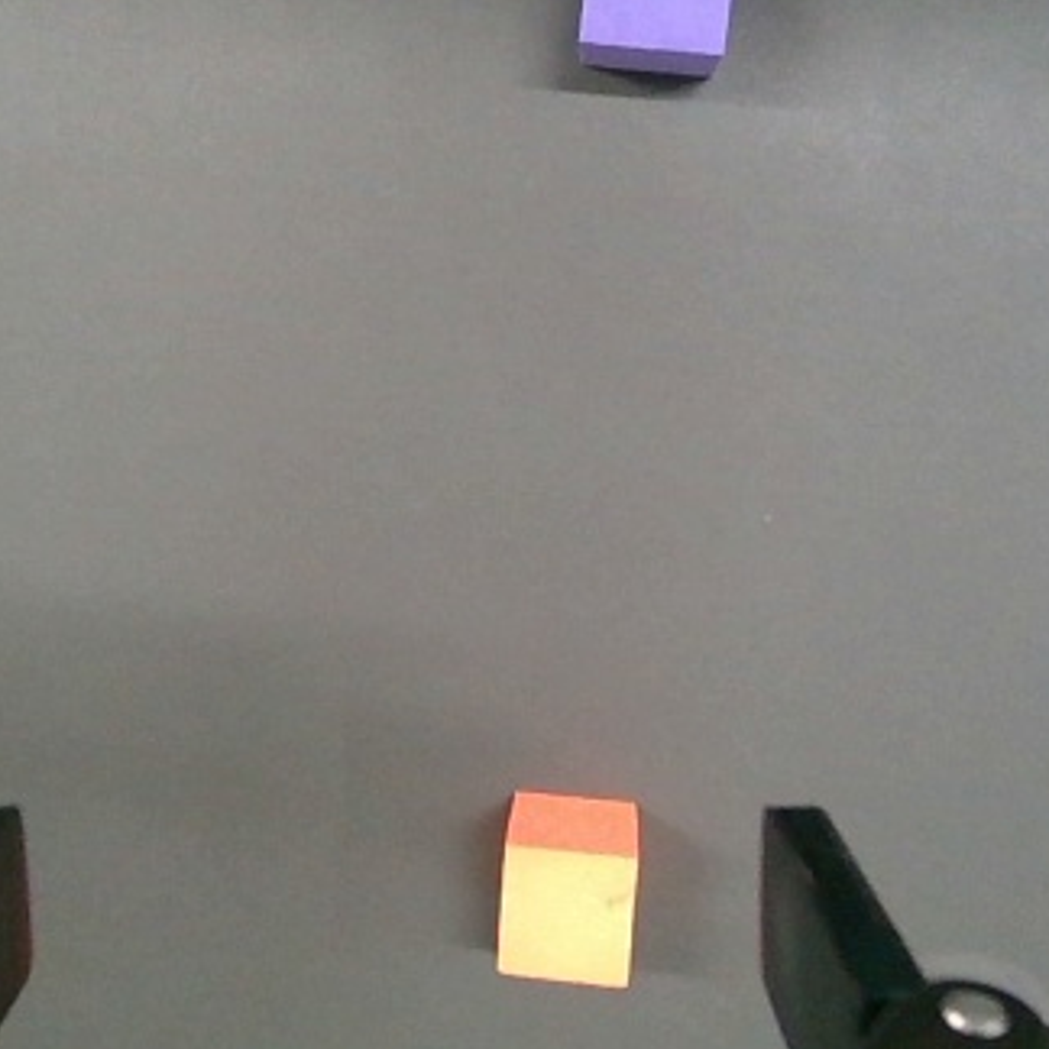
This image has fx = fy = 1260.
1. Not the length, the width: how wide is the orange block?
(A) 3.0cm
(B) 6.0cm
B
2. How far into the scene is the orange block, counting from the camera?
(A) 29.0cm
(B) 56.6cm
B
